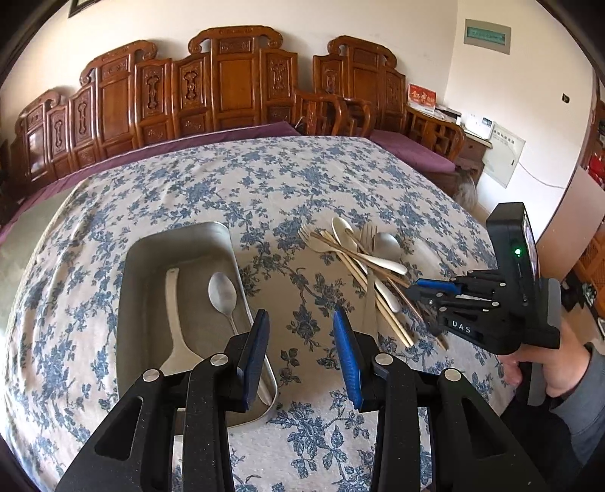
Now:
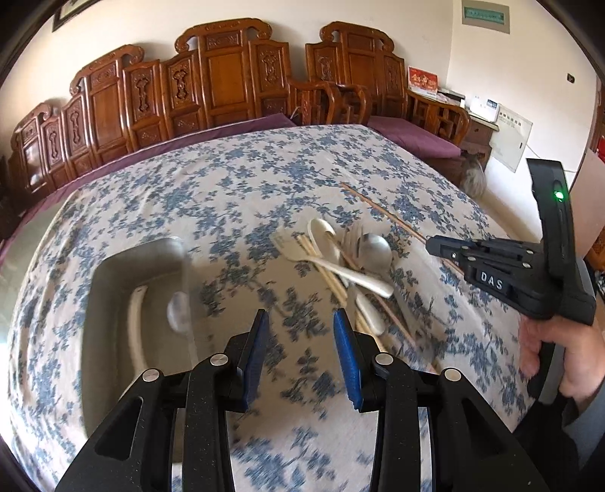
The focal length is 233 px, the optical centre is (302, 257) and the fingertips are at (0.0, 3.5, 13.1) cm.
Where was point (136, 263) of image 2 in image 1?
[170, 245]
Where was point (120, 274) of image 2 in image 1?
[153, 255]
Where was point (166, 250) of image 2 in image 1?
[206, 234]
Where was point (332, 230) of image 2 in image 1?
[350, 228]
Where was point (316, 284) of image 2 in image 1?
[340, 271]
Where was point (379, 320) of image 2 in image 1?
[394, 301]
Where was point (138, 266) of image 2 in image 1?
[172, 248]
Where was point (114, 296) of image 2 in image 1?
[144, 276]
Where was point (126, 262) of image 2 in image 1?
[160, 244]
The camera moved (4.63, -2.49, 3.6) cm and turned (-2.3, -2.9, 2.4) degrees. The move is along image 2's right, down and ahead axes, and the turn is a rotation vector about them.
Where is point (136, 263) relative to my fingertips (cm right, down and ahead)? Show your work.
In image 1: (170, 245)
Lens distortion: too large to triangulate
Depth ≈ 21.6 cm
Right of the camera ≈ -18.9 cm
Down from the camera ≈ 0.7 cm
From the fingertips = (right, down, depth) − fingertips = (-18.9, 0.7, 21.6) − (0.0, 3.5, 13.1) = (-18.9, -2.8, 8.5) cm
Between the fingers? no
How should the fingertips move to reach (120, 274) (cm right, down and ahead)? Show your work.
In image 1: (153, 255)
Lens distortion: too large to triangulate
Depth ≈ 21.1 cm
Right of the camera ≈ -21.3 cm
Down from the camera ≈ 2.0 cm
From the fingertips = (right, down, depth) − fingertips = (-21.3, 2.0, 21.1) − (0.0, 3.5, 13.1) = (-21.3, -1.5, 8.0) cm
Between the fingers? no
